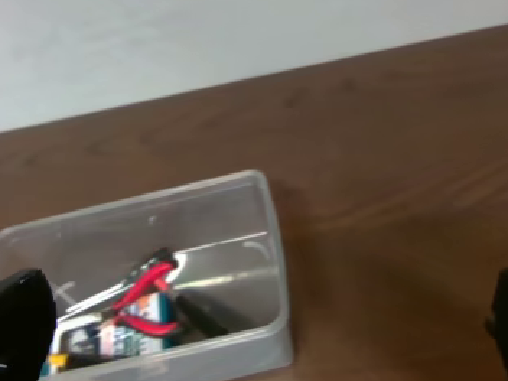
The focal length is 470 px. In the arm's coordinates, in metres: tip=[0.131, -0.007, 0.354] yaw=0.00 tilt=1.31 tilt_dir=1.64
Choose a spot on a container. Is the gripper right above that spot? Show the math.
Container: pixel (208, 218)
Spot straight below the gripper: below the picture
Error right in the picture: about -0.142 m
Error up in the picture: about 0.298 m
Picture right, in the arm's axes = (cos(yaw), sin(yaw)) = (cos(0.00), sin(0.00)) = (1.000, 0.000)
Picture up, in the arm's axes = (-sin(yaw), cos(yaw)) = (0.000, 1.000)
Move = error right * picture right + error up * picture up = -0.142 * (1.000, 0.000) + 0.298 * (0.000, 1.000) = (-0.142, 0.298) m
New position = tip + move = (0.131, -0.007) + (-0.142, 0.298) = (-0.011, 0.291) m
Distance to move = sqrt((-0.142)^2 + 0.298^2) = 0.330 m
Lined up (within 0.02 m)? 0.330 >= 0.02, so no
